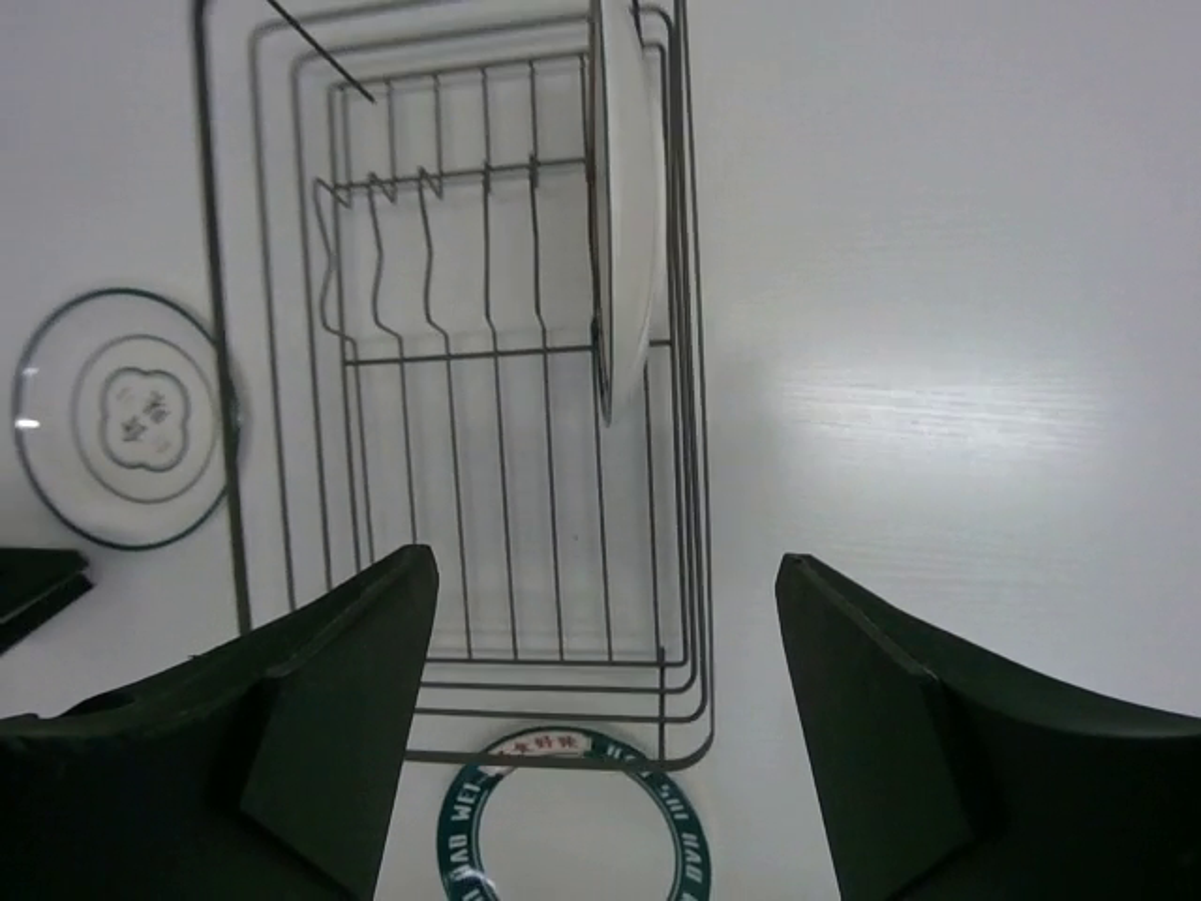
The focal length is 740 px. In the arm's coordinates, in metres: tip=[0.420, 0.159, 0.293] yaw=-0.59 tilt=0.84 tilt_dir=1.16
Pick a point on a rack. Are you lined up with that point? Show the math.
Rack: at (415, 271)
Spot straight below the gripper: (701, 477)
Offset right in the picture ~ -0.181 m
Offset up in the picture ~ 0.132 m
Picture right, in the arm's axes = (cos(yaw), sin(yaw)) = (cos(-0.59), sin(-0.59)) = (0.831, -0.556)
Picture up, in the arm's axes = (-sin(yaw), cos(yaw)) = (0.556, 0.831)
Move = offset right * picture right + offset up * picture up = -0.181 * (0.831, -0.556) + 0.132 * (0.556, 0.831) = (-0.077, 0.210) m
New position = tip + move = (0.420, 0.159) + (-0.077, 0.210) = (0.343, 0.369) m
Length of the move = sqrt((-0.077)**2 + 0.210**2) = 0.224 m
Lined up (within 0.02 m)? 0.224 >= 0.02, so no
